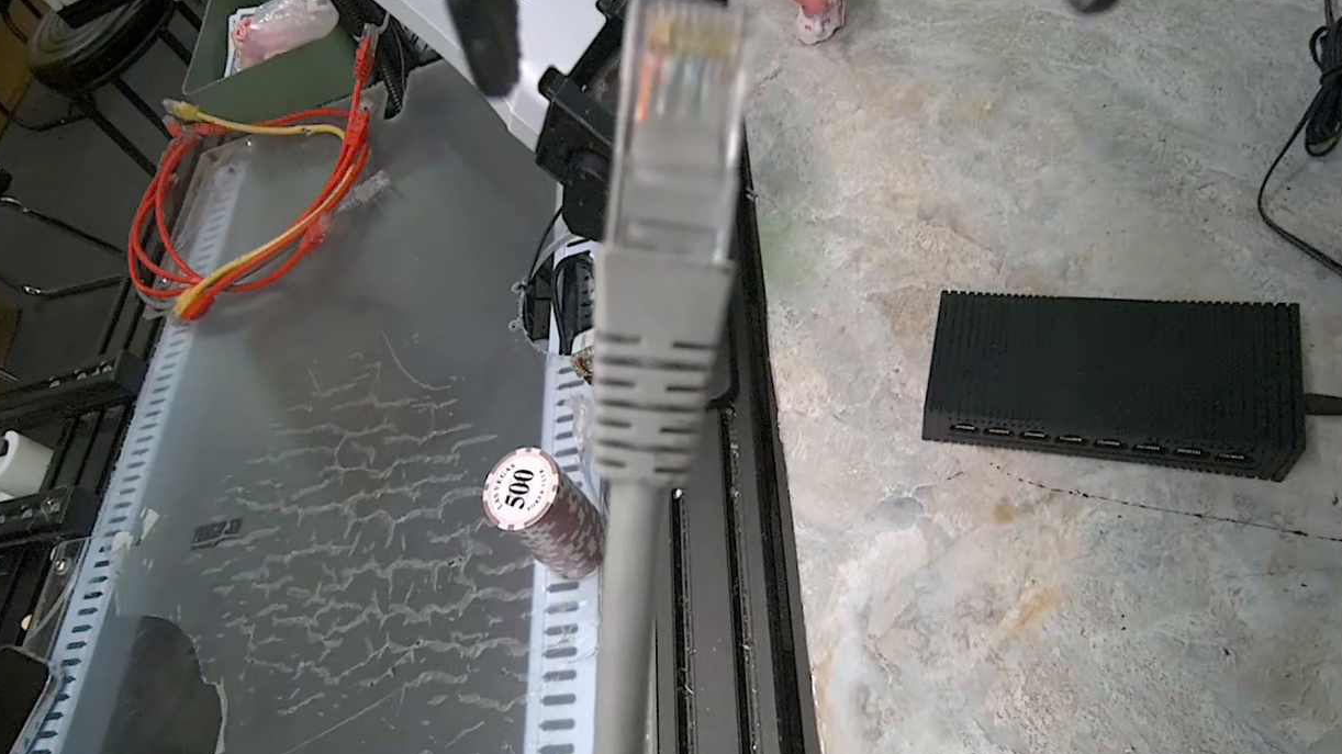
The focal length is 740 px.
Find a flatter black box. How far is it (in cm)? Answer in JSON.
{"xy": [1102, 378], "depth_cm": 32.8}
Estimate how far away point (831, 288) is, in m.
0.427
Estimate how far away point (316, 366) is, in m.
0.552
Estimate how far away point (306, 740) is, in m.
0.417
